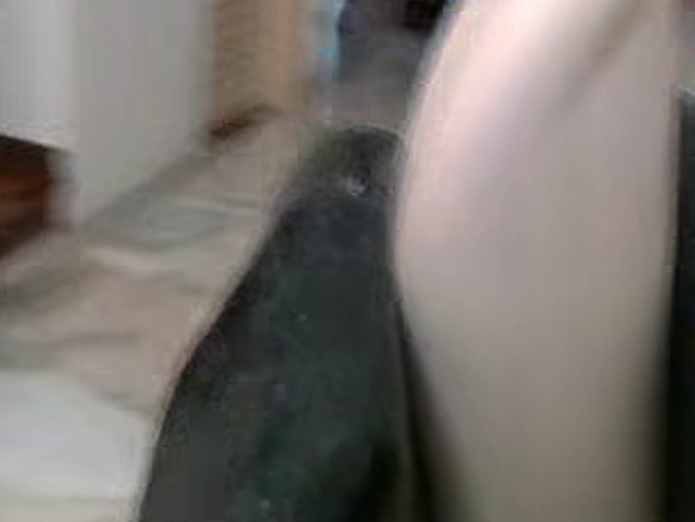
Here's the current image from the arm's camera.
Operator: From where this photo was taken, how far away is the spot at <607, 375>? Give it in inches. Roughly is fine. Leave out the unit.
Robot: 3
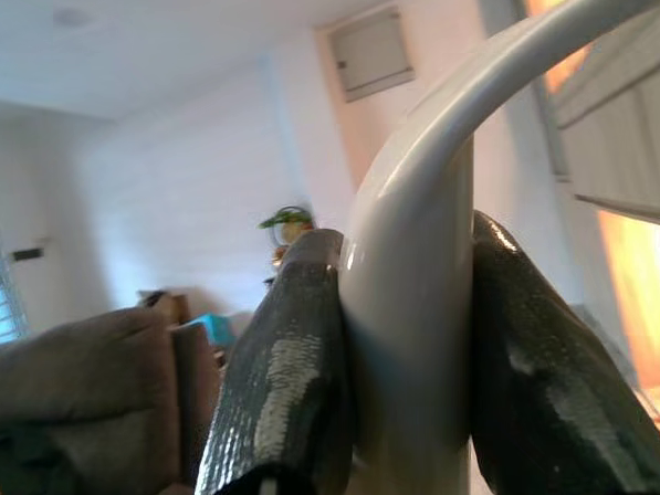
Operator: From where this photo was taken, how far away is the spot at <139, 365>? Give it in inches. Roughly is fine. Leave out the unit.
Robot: 37
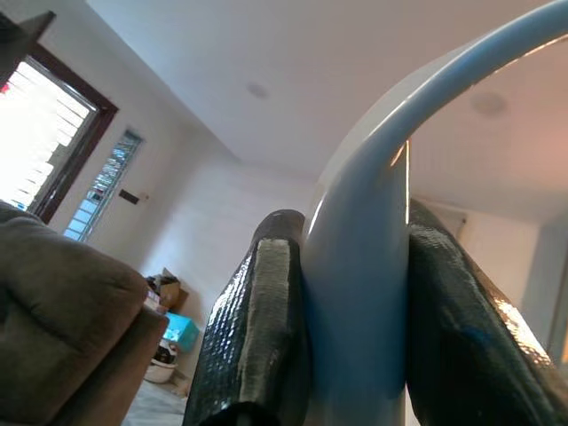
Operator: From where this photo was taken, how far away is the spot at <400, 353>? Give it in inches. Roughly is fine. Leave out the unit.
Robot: 3
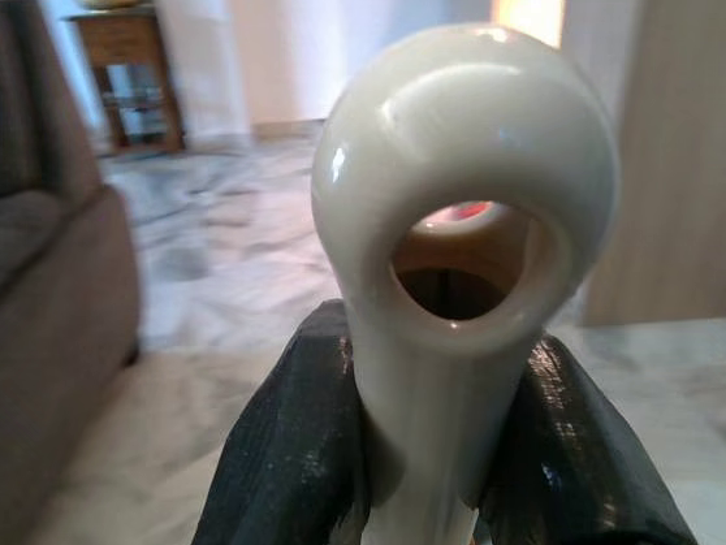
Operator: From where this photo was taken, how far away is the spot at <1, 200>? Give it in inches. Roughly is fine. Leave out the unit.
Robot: 36
